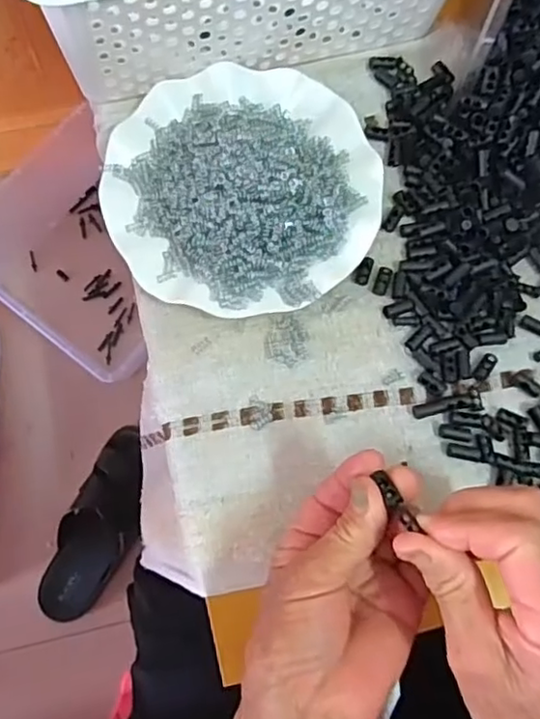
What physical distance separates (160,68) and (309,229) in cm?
15.4

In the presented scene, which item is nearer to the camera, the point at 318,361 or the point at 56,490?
the point at 318,361

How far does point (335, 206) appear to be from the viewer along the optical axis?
40.3 centimetres

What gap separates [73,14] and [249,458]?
287 mm

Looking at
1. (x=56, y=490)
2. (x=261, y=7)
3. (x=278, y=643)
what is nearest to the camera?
(x=278, y=643)

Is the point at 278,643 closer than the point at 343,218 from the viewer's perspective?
Yes

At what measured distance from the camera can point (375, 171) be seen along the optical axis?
0.417 m

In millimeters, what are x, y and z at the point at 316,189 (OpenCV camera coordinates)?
(30, -111, 400)

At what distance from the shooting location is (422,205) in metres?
0.430

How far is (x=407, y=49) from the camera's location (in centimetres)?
46.7

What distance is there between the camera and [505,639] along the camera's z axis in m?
0.277

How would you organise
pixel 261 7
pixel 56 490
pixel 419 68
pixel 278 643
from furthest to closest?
pixel 56 490, pixel 419 68, pixel 261 7, pixel 278 643

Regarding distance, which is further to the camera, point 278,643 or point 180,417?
point 180,417

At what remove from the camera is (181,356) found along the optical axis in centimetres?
39.8

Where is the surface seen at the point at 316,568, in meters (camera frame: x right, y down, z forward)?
(0.021, 0.099, 0.303)

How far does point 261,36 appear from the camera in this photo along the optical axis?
41.3cm

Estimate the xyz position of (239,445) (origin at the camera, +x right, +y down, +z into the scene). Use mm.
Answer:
(-20, 53, 392)

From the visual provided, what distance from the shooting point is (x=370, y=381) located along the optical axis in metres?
0.407

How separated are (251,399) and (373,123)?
0.226 metres

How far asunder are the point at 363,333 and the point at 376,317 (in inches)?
0.55

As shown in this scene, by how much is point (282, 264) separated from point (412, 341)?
0.323 ft

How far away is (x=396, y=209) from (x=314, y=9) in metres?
0.144

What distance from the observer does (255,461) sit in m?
0.390
